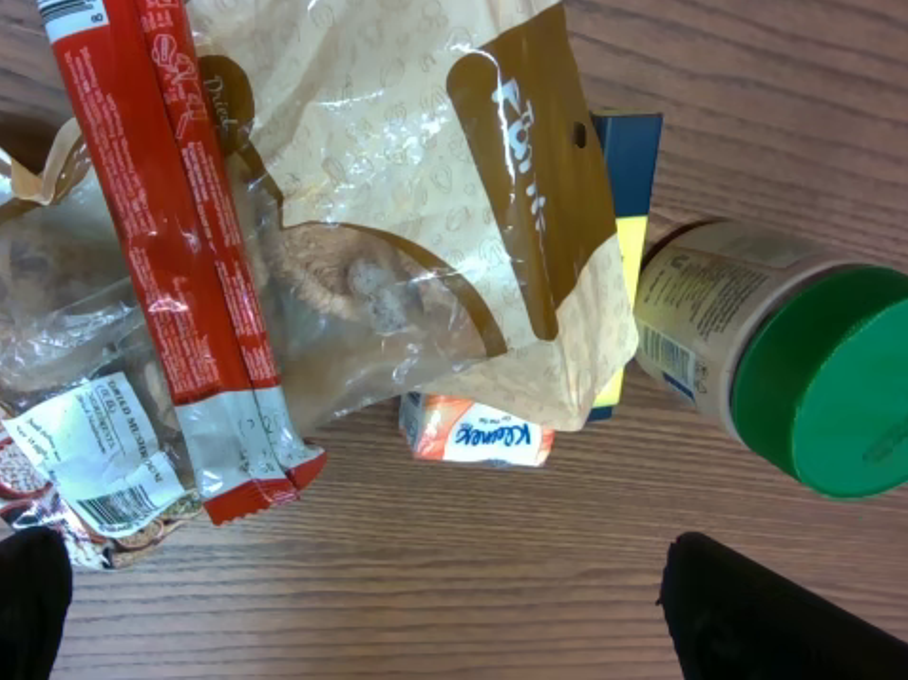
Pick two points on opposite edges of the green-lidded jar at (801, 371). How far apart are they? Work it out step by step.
Real size: about 6.3 cm
Opposite edges: (771, 462), (840, 255)
Size in pixels = sqrt((840 - 771)^2 + (462 - 255)^2) = 218 px
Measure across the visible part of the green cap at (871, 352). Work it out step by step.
Real size: about 6.4 cm
Opposite edges: (823, 492), (898, 274)
Size in pixels = sqrt((898 - 823)^2 + (492 - 274)^2) = 231 px
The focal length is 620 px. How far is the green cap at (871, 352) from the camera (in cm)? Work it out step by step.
Distance = focal length * real size / size in pixels = 620 * 6.4 / 231 = 17.2 cm
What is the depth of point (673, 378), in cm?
21.4
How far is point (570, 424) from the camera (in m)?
0.18
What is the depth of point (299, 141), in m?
0.14
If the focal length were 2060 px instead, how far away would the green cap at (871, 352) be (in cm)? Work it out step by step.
Distance = focal length * real size / size in pixels = 2060 * 6.4 / 231 = 57.1 cm
